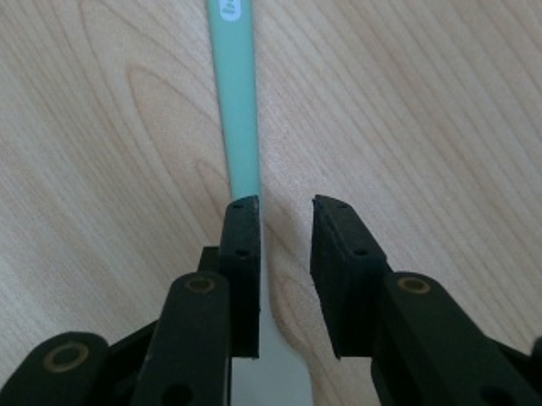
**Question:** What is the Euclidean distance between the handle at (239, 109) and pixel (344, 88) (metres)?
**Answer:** ~0.039 metres.

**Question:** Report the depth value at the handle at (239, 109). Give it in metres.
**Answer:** ~0.122 metres.

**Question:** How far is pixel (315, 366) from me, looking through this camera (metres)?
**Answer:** ~0.132 metres.

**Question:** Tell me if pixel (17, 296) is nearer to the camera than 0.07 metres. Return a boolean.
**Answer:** False

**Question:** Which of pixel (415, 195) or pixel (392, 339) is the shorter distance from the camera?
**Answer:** Pixel (392, 339).

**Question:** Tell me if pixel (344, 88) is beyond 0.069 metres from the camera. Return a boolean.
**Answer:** True

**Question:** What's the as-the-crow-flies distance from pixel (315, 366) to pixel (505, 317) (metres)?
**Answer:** ~0.074 metres.

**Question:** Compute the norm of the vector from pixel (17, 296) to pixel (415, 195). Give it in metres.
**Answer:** ~0.142 metres.

